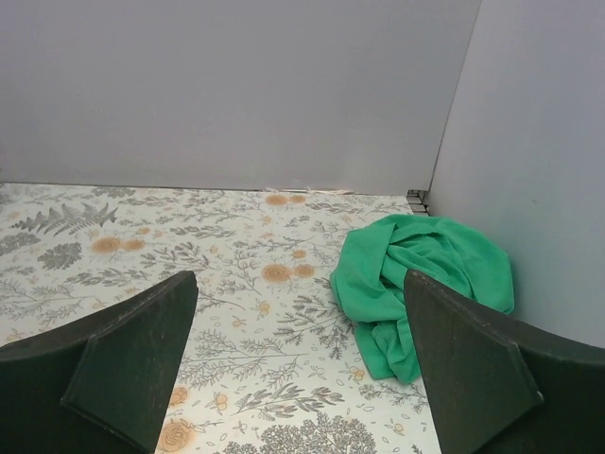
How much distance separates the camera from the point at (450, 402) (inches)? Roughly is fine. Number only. 4
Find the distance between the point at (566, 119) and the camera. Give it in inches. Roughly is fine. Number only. 15
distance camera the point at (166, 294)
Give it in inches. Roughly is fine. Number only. 5
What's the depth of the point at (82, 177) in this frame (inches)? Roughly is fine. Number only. 29
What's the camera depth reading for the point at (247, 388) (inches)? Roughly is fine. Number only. 15
